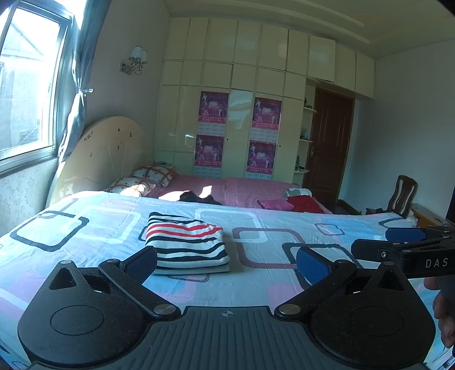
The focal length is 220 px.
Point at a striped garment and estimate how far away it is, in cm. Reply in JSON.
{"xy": [186, 242], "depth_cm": 58.7}
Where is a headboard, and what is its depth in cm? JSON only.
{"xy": [105, 154], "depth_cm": 157.6}
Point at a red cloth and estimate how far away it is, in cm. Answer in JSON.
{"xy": [304, 203], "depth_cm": 183.4}
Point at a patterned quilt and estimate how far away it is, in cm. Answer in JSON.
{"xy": [341, 228], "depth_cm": 89.0}
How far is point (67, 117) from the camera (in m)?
1.064
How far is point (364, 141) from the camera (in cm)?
316.1
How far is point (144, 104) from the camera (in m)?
2.361
